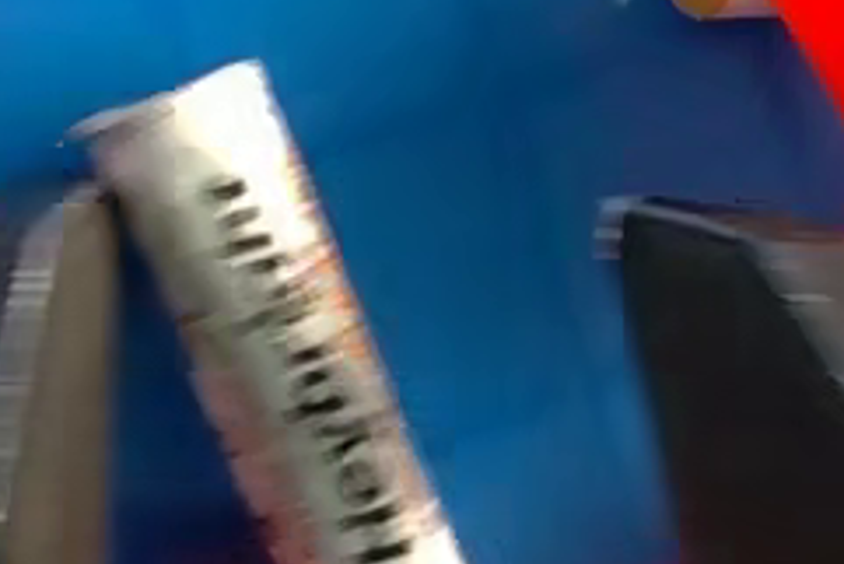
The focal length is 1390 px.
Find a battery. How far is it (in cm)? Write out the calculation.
Pixel: (204, 169)
Edge pixels: (204, 410), (368, 339)
Size in the image = sqrt((368 - 204)^2 + (410 - 339)^2) = 179 px
Physical size ≈ 1.4 cm
Distance = focal length * physical size / size in the image = 1390 * 1.4 / 179 = 10.9 cm
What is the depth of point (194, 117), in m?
0.102
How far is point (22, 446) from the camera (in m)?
0.073
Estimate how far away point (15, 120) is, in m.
0.107
